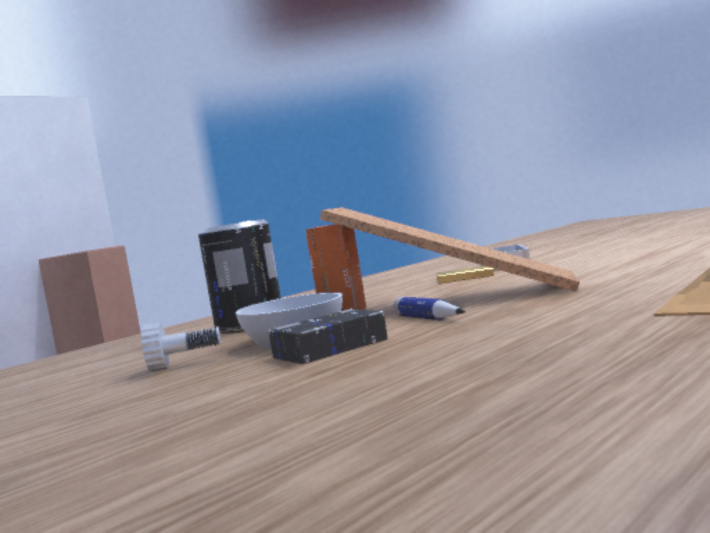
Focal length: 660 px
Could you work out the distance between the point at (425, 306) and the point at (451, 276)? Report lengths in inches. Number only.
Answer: 9.7
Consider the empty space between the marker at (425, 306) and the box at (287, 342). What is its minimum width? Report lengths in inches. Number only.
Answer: 2.3
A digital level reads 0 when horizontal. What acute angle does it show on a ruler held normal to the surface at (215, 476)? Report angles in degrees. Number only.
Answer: 90
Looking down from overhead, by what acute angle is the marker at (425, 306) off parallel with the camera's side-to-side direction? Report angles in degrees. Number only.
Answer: 61
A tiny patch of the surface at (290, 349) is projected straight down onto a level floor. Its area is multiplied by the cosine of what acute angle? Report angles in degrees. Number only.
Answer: 90
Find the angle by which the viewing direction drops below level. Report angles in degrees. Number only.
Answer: 5
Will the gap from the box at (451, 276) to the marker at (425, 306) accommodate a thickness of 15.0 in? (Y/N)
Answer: N
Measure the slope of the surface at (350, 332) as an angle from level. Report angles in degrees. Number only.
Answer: 90
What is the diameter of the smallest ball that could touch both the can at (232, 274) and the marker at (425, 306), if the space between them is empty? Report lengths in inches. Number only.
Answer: 5.4
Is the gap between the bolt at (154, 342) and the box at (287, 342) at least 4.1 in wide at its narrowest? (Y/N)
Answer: N
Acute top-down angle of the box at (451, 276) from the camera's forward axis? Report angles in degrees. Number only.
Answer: 84
